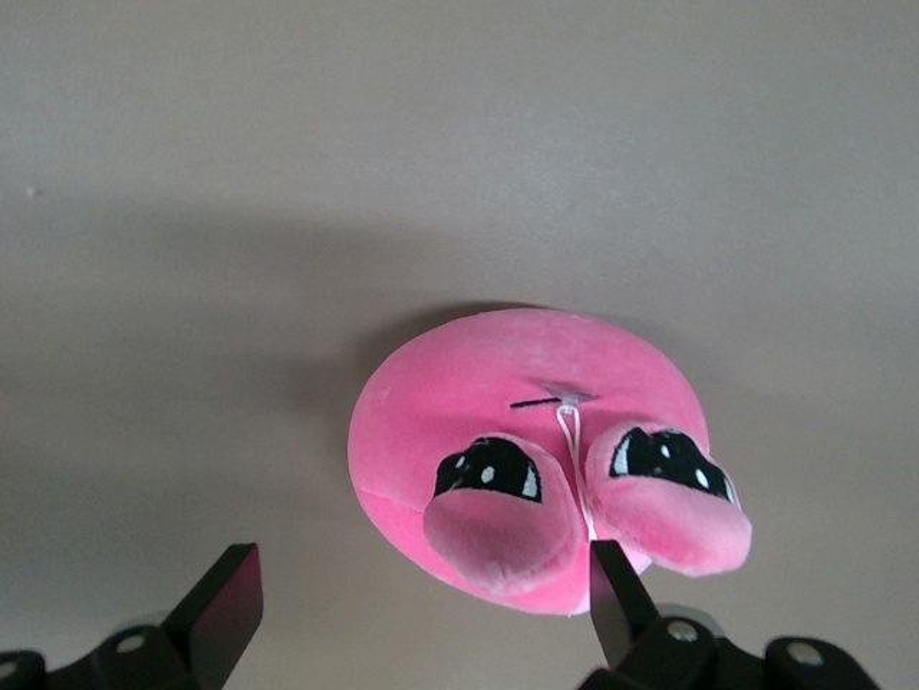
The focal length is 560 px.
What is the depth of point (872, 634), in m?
0.412
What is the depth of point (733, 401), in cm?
36.2
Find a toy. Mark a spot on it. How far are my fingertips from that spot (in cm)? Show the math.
Where the fingertips would meet: pixel (426, 549), depth ≈ 16.4 cm
Toy: pixel (519, 434), depth ≈ 21.3 cm
Ahead = object depth − fingertip depth = 21.3 − 16.4 = 4.9 cm
Right of the fingertips ≈ 3.2 cm
Down from the fingertips ≈ -2.6 cm
Total distance = √(ahead² + right² + down²) = √(4.9² + 3.2² + (-2.6)²) = 6.4 cm
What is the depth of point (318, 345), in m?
0.342
